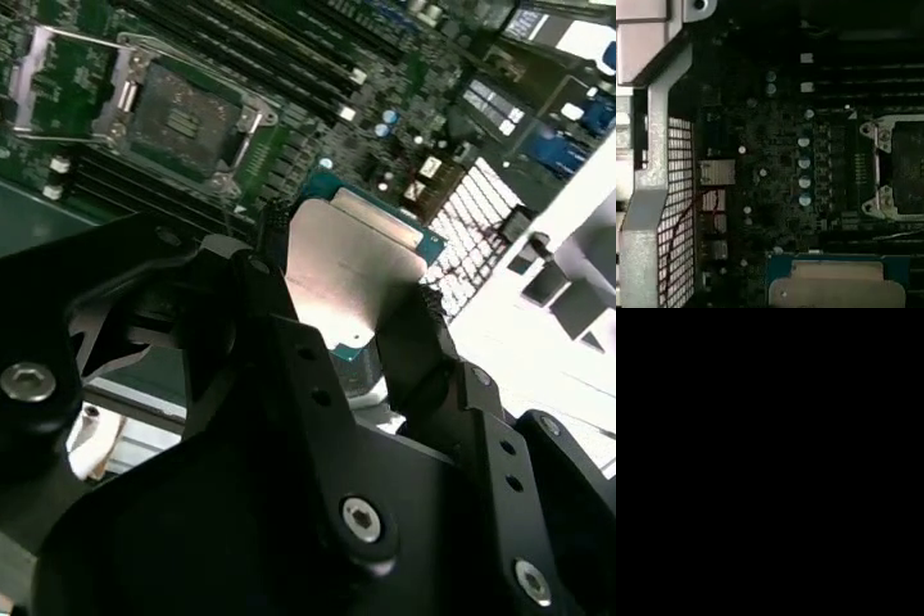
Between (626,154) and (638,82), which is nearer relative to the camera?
(638,82)

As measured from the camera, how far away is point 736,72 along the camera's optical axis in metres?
0.36

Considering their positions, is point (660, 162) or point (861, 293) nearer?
point (861, 293)

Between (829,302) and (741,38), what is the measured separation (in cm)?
22.2

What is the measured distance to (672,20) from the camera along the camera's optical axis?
0.22 m

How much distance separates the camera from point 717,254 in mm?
350

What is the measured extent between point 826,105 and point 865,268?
20.8cm

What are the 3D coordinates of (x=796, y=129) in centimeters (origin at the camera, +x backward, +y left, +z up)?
(-35.8, -2.0, 1.8)

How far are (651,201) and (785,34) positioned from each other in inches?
6.59

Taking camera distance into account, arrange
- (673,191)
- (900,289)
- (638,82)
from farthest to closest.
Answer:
(673,191) → (638,82) → (900,289)

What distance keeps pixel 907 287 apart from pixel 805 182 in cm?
19.4

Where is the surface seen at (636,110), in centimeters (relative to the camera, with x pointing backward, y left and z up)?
(-23.4, 6.1, 2.0)

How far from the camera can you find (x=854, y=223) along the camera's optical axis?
355mm

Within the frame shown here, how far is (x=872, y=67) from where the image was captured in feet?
1.15

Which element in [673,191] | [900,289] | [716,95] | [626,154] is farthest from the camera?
[626,154]

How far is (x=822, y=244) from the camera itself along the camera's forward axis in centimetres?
35.5

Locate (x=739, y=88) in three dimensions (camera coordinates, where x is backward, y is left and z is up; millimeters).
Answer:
(-363, 22, 47)

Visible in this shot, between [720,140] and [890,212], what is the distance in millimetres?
131

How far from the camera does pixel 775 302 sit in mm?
157

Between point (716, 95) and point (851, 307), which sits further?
point (716, 95)

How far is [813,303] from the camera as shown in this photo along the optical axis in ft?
0.51

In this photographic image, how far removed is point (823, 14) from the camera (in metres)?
0.27

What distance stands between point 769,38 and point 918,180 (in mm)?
145
